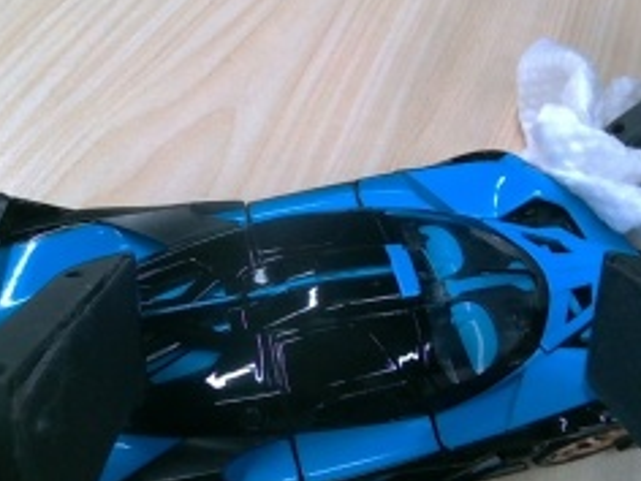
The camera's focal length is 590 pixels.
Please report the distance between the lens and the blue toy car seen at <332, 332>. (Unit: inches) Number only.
3.7
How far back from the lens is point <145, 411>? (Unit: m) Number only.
0.088
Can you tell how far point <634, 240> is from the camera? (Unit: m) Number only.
0.132
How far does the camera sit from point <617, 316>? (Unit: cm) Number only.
8.4
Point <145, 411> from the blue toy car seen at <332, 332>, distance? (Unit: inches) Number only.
1.2
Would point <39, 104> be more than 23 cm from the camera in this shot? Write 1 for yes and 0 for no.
0
